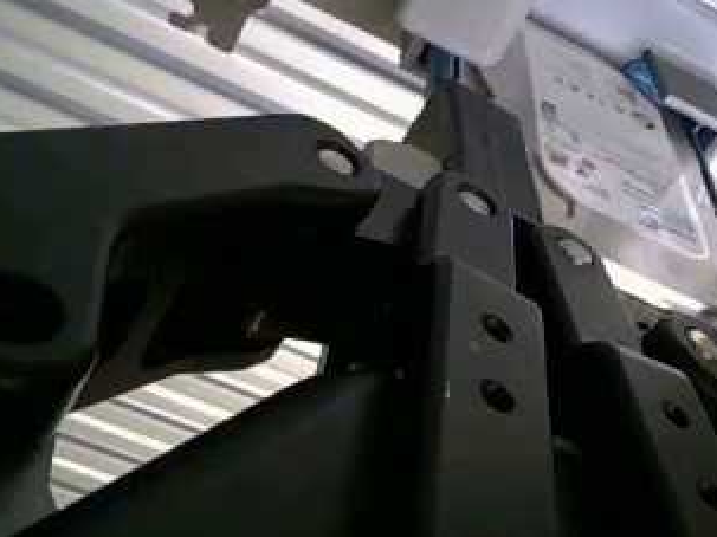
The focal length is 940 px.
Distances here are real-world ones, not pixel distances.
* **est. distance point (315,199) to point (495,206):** 1.0 in
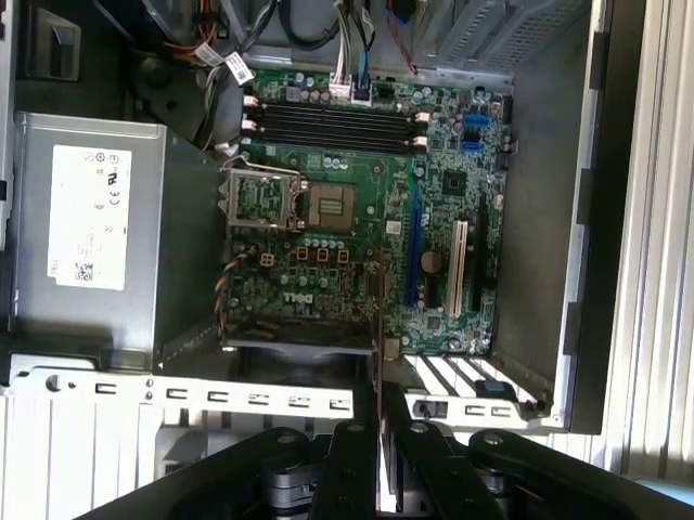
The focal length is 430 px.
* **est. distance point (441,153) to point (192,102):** 9.0 in
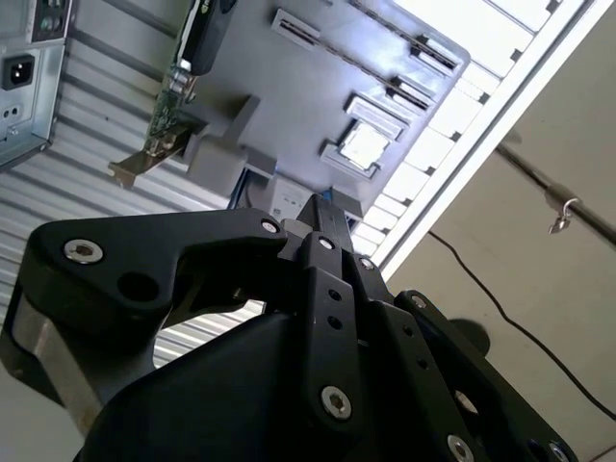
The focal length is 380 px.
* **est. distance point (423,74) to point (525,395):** 80.0 in
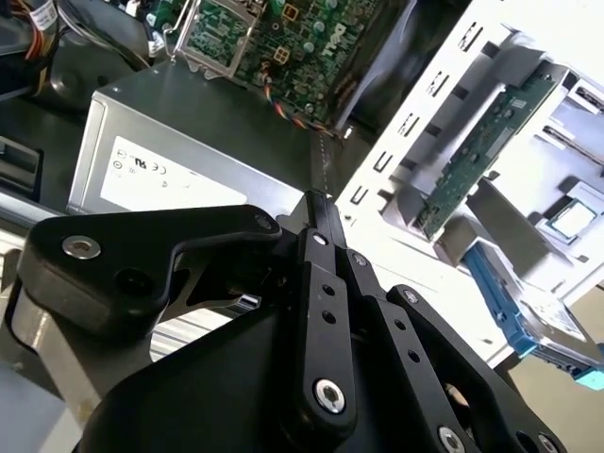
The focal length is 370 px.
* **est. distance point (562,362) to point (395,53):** 11.1 in
